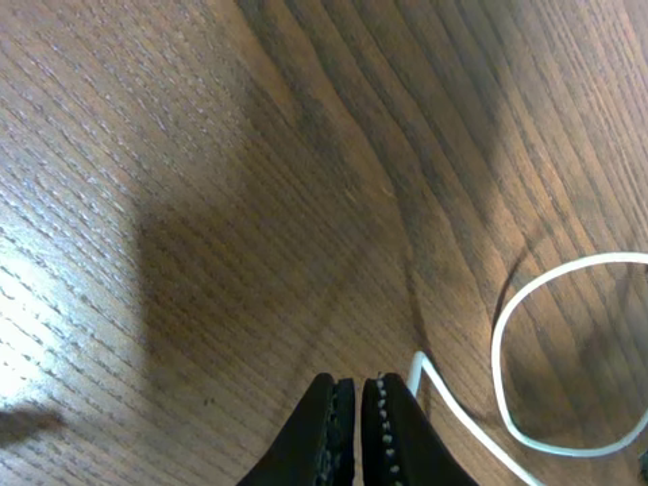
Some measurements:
The distance between the camera and the spot at (54, 115) comes out to eleven centimetres.
Of the spot at (301, 26) and the spot at (417, 354), the one nearer the lens is the spot at (301, 26).
The spot at (587, 60) has a depth from the camera of seventeen centimetres.
The depth of the spot at (555, 162) is seventeen centimetres.
